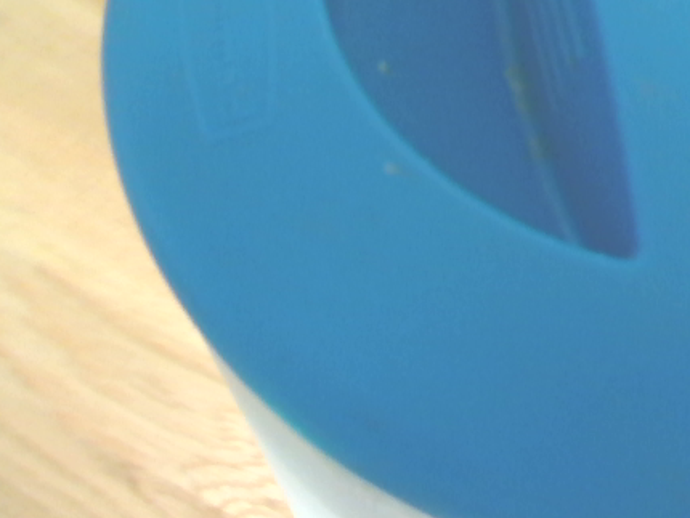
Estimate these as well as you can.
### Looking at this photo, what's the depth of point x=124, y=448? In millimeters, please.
Roughly 392 mm.

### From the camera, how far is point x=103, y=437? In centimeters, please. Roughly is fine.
Looks like 39 cm.

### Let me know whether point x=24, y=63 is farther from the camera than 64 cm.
No

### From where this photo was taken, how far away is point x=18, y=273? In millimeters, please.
That's 403 mm.

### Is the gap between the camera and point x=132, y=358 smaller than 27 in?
Yes

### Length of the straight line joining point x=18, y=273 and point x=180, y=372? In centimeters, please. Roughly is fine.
roughly 8 cm

